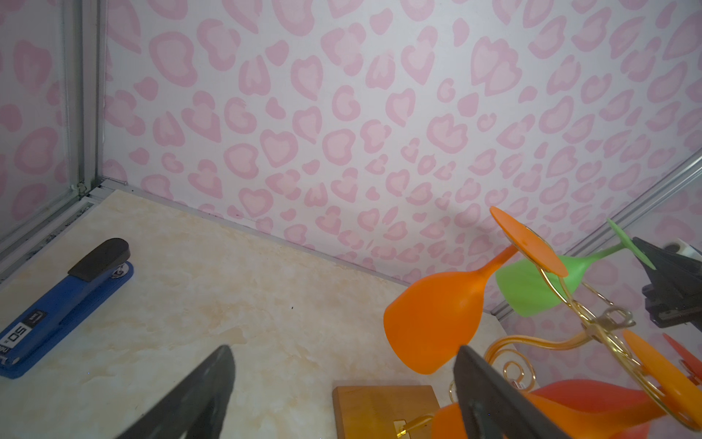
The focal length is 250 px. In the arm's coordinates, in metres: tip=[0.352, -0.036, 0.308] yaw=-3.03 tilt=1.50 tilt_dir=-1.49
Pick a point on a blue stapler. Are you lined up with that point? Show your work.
Blue stapler: at (64, 307)
Spot straight below the gripper: below the image
Offset right in the image ≈ -0.206 m
Offset up in the image ≈ 0.127 m
Image right, in the arm's axes = (cos(yaw), sin(yaw)) = (cos(-3.03), sin(-3.03)) = (-0.994, -0.111)
Image up, in the arm's axes = (-sin(yaw), cos(yaw)) = (0.111, -0.994)
Move = offset right · image right + offset up · image up = -0.206 · (-0.994, -0.111) + 0.127 · (0.111, -0.994) = (0.219, -0.103) m
New position = tip + move = (0.352, -0.036) + (0.219, -0.103) = (0.571, -0.139) m
Length of the move = √(0.219² + (-0.103)²) = 0.242 m
Lined up (within 0.02 m)? 0.242 ≥ 0.02, so no
